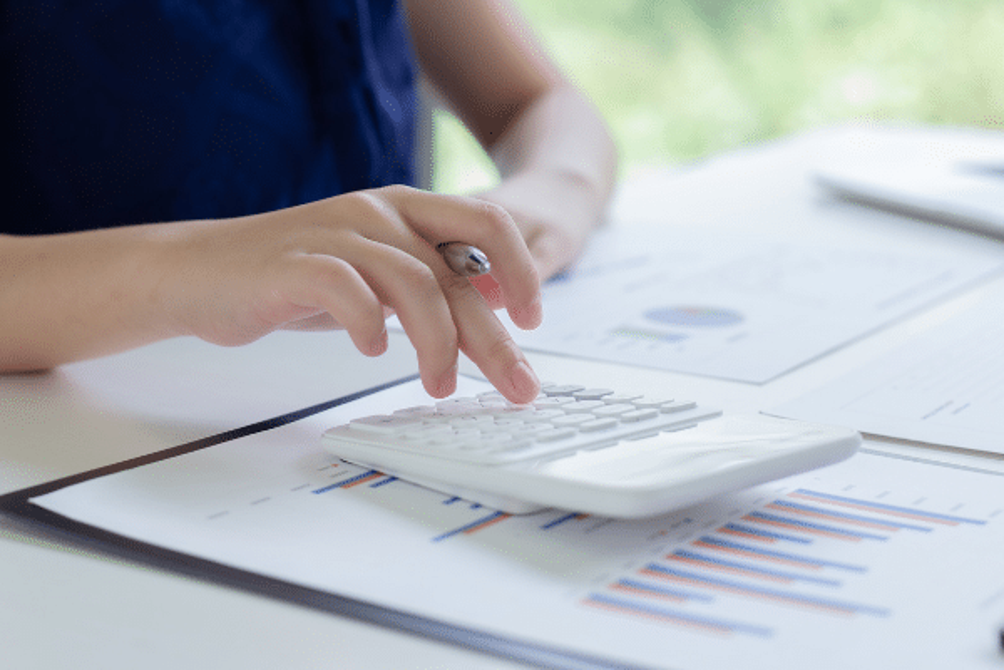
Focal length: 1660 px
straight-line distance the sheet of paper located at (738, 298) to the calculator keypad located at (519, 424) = 243 millimetres
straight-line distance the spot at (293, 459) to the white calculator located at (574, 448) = 90 millimetres
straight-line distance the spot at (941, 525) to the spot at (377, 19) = 499 millimetres
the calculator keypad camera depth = 469 millimetres
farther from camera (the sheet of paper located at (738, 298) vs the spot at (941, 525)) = The sheet of paper located at (738, 298)
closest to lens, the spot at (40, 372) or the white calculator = The white calculator
